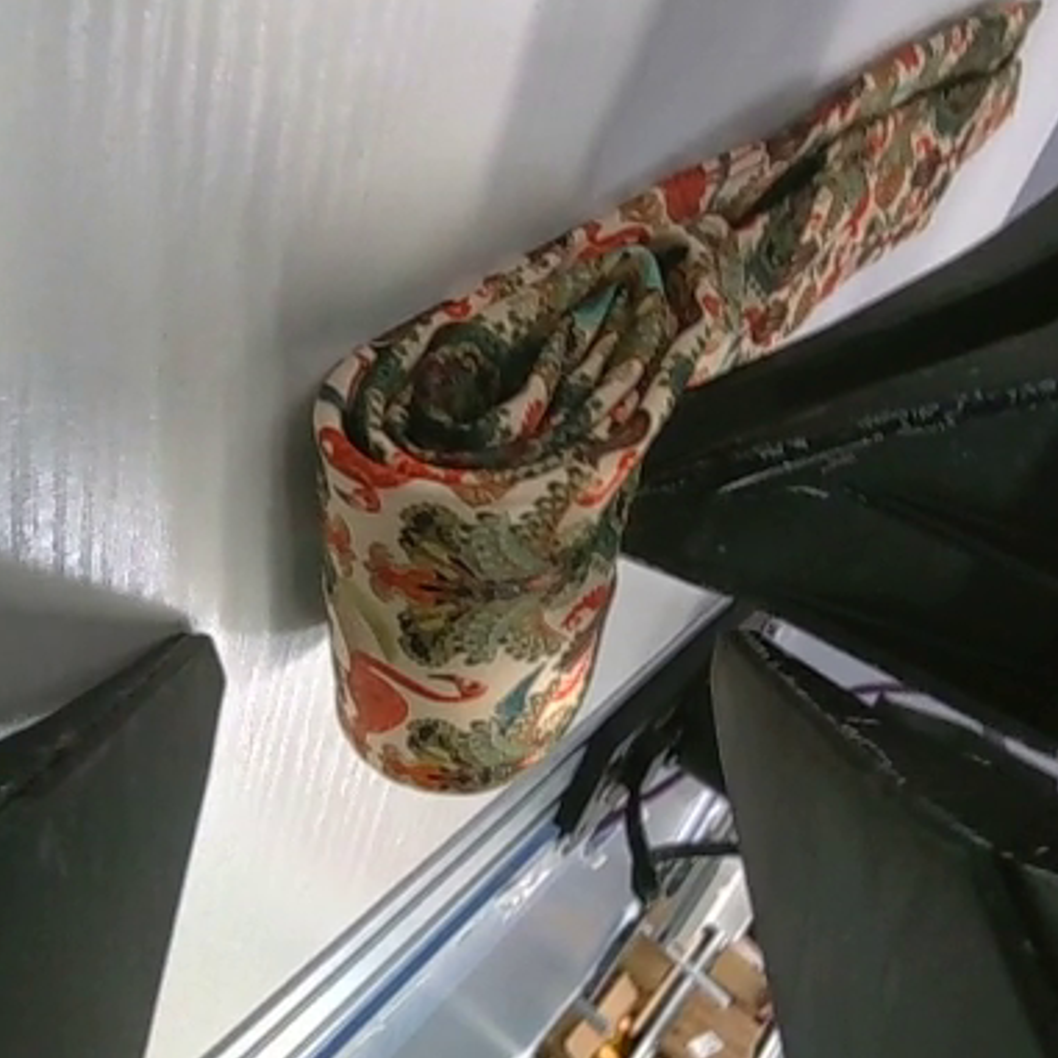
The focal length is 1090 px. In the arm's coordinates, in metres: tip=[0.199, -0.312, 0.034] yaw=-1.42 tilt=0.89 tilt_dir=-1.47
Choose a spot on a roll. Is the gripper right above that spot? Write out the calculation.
Roll: pixel (467, 523)
Where the gripper would land: (449, 632)
Error right in the picture ≈ 0.002 m
Error up in the picture ≈ 0.025 m
Picture right, in the arm's axes = (cos(yaw), sin(yaw)) = (cos(-1.42), sin(-1.42)) = (0.150, -0.989)
Picture up, in the arm's axes = (-sin(yaw), cos(yaw)) = (0.989, 0.150)
Move = error right · picture right + error up · picture up = 0.002 · (0.150, -0.989) + 0.025 · (0.989, 0.150) = (0.025, 0.002) m
Target = tip + move = (0.199, -0.312) + (0.025, 0.002) = (0.224, -0.310) m
Distance to move = √(0.025² + 0.002²) = 0.025 m
Lined up (within 0.02 m)? 0.025 ≥ 0.02, so no
